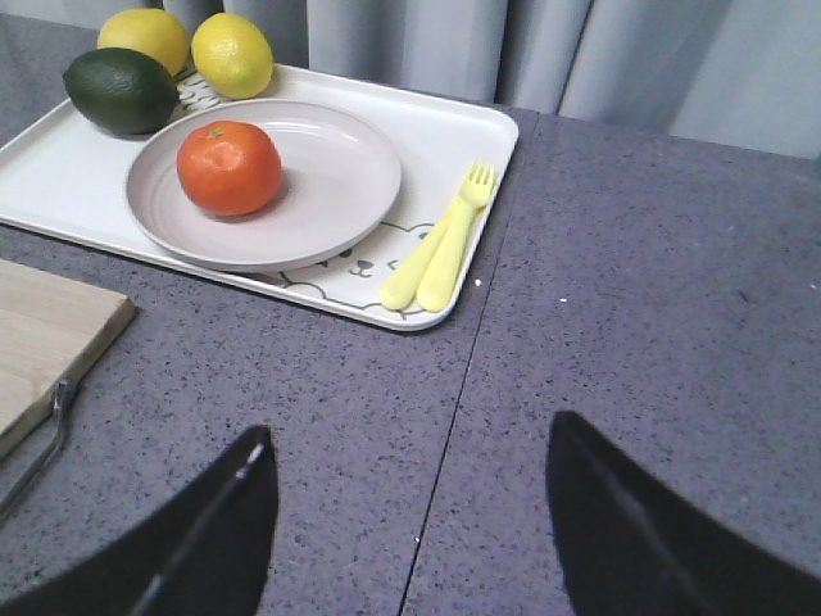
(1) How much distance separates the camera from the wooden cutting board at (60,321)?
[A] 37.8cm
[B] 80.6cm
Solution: A
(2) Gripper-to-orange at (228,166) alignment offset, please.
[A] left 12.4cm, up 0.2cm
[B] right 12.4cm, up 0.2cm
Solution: A
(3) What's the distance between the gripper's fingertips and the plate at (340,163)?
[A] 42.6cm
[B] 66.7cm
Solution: A
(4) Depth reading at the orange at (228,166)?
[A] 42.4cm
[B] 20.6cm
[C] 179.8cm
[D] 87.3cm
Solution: A
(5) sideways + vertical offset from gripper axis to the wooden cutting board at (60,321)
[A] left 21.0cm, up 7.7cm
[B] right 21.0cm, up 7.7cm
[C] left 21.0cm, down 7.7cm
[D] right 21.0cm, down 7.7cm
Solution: C
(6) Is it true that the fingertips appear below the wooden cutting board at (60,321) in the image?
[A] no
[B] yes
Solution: B
